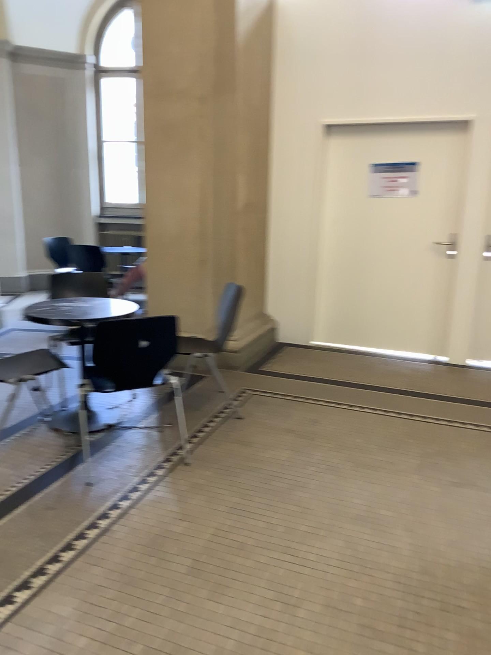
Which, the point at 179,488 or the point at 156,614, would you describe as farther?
the point at 179,488

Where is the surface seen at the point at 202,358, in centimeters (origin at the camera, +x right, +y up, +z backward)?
(-36, -26, -439)

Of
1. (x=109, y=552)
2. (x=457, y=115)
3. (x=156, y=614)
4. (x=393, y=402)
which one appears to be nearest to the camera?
(x=156, y=614)

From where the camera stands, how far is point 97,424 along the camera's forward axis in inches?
131

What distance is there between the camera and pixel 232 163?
4.19 meters

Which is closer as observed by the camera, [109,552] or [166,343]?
[109,552]

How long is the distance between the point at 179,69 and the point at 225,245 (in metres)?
1.32

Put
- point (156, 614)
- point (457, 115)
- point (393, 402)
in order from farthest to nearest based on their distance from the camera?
1. point (457, 115)
2. point (393, 402)
3. point (156, 614)

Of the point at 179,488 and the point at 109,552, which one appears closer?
the point at 109,552

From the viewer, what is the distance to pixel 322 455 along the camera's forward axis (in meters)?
2.98

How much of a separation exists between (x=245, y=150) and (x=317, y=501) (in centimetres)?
279

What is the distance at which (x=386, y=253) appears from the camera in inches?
191

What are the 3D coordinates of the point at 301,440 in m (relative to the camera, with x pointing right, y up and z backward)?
(0.32, -0.67, -3.17)

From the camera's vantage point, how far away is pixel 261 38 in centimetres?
414

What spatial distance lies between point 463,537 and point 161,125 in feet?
11.1

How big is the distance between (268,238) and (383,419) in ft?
6.97

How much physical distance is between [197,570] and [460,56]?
13.7 feet

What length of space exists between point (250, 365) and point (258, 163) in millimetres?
1633

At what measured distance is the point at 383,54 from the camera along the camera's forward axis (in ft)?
14.6

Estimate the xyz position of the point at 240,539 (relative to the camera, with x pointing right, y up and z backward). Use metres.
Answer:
(-0.03, -0.88, -2.24)

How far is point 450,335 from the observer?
15.5 ft

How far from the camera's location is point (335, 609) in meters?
1.87

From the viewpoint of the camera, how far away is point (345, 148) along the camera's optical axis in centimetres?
479
